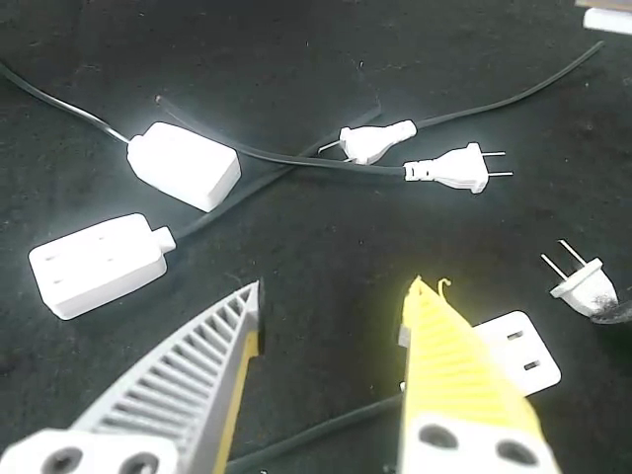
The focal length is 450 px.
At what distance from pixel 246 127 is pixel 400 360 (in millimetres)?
145

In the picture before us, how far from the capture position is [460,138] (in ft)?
0.79

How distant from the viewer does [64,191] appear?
226 millimetres

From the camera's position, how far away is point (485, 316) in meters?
0.19

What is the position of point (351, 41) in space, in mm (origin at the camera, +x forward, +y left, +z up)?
(279, -29, 116)

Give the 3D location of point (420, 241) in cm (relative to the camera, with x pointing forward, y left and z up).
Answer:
(21.2, -5.4, -0.6)

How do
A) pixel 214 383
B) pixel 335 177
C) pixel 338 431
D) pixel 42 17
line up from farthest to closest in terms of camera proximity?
1. pixel 42 17
2. pixel 335 177
3. pixel 338 431
4. pixel 214 383

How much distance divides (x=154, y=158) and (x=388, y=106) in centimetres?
13.0

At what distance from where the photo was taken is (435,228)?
21.5cm

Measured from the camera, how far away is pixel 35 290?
0.20 meters

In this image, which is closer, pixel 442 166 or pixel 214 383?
pixel 214 383

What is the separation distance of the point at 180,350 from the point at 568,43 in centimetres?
29.5

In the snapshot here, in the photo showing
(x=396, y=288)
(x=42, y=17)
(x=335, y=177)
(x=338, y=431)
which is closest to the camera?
(x=338, y=431)

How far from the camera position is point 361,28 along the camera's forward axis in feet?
0.94

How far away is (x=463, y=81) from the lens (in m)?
0.26

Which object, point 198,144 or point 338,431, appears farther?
point 198,144

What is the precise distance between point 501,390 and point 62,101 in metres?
0.27

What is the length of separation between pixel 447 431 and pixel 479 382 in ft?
0.06

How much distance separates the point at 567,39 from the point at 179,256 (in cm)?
26.5

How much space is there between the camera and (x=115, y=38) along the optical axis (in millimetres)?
283

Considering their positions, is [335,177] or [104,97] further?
[104,97]

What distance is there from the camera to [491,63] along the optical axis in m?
0.27

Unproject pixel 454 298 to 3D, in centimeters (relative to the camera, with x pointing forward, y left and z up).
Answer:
(19.8, -6.6, -3.0)
